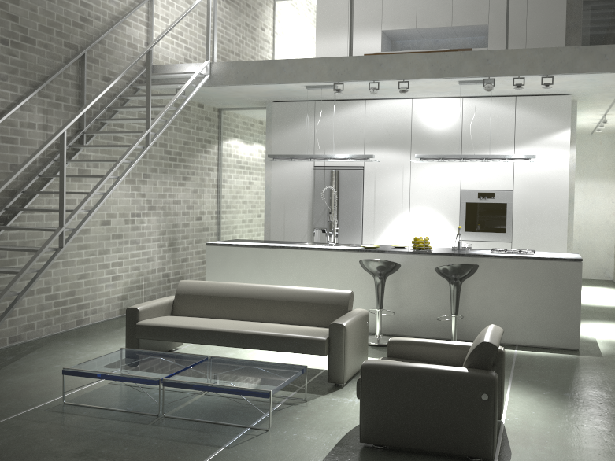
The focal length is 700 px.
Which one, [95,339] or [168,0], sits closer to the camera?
[95,339]

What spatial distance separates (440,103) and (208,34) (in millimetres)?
3276

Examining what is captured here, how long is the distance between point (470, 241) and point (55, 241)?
210 inches

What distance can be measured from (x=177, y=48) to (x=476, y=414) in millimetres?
7555

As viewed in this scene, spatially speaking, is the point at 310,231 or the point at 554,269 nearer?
the point at 554,269

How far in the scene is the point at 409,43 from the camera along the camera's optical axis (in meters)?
12.6

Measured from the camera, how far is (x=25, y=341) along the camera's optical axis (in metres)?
7.31

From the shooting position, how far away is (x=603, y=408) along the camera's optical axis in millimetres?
5323

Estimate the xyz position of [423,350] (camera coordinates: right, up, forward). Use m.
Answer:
(0.84, -0.87, 5.05)

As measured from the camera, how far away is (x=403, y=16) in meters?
11.8

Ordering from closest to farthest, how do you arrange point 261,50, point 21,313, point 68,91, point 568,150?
point 21,313, point 68,91, point 568,150, point 261,50

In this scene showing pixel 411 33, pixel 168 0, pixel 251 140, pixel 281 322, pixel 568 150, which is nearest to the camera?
pixel 281 322

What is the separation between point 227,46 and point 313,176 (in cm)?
306

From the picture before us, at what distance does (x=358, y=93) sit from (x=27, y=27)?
13.9ft

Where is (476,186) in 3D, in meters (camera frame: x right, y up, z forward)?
(2.31, 0.61, 9.49)

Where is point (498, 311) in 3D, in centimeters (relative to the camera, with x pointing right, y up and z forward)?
(209, -89, 762)

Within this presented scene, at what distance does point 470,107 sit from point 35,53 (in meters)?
5.52

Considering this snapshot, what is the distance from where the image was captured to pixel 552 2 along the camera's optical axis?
436 inches

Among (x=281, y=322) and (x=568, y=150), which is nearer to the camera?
(x=281, y=322)

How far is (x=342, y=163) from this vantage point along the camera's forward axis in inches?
397

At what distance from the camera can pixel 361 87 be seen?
897cm

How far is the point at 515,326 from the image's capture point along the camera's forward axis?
7.57m

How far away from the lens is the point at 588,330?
856cm
